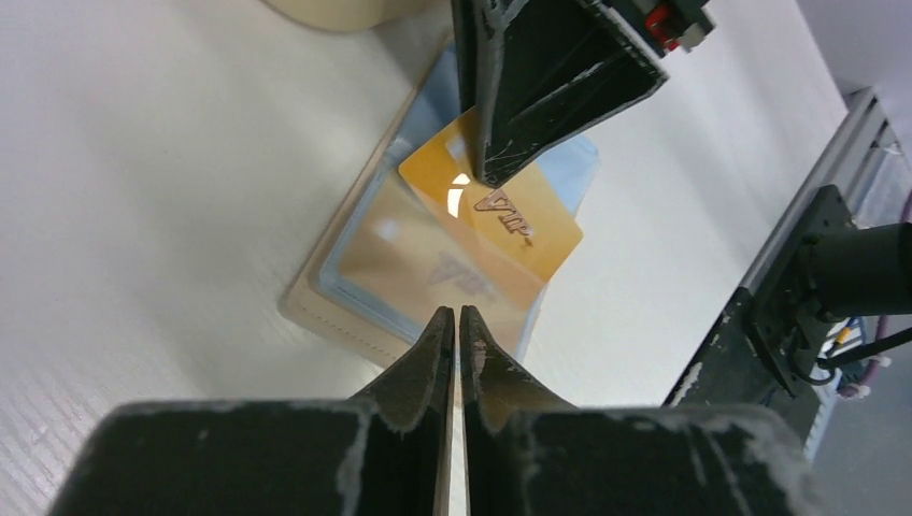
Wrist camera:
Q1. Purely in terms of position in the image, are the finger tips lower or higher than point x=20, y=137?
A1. Lower.

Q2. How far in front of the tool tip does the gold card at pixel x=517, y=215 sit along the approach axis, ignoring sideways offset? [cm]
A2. 7cm.

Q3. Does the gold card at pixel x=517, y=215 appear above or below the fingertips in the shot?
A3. Above.

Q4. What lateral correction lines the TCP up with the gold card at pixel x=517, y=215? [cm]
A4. 3cm to the right.

